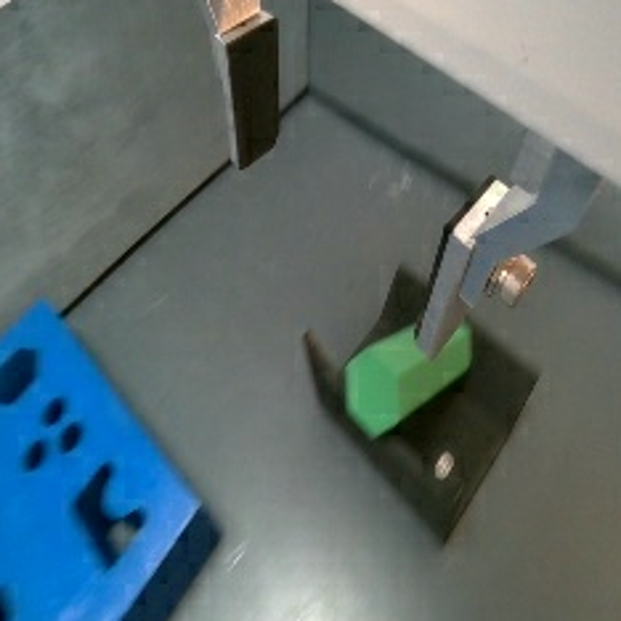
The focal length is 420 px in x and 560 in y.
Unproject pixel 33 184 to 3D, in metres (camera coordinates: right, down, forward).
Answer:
(-0.275, -0.094, 0.407)

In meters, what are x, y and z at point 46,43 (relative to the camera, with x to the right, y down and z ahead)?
(-0.264, -0.200, 0.410)

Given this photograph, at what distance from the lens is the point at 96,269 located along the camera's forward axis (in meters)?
0.433

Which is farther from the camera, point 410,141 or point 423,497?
point 410,141

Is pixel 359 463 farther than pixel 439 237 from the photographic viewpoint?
No

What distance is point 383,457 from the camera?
0.276 meters

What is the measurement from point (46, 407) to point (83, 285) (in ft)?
0.460

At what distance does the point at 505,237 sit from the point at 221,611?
10.50 inches

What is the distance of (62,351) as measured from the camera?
1.108ft

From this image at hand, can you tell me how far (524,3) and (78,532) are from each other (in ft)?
1.012

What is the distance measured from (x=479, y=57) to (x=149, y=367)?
1.190 ft

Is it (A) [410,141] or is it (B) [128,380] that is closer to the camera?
(B) [128,380]

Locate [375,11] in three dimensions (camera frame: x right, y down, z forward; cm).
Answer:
(1.3, -4.3, 8.0)

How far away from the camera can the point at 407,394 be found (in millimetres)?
240

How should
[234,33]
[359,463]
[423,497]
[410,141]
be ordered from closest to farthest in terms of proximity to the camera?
[234,33] < [423,497] < [359,463] < [410,141]

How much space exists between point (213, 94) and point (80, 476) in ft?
1.110

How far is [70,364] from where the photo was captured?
330mm

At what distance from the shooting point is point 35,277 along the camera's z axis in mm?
410

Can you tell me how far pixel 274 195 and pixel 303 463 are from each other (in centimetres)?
23.5

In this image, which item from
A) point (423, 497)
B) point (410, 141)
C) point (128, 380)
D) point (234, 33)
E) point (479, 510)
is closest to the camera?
point (234, 33)

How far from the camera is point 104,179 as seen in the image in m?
0.434

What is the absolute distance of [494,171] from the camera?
0.394 metres

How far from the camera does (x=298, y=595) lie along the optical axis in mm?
275
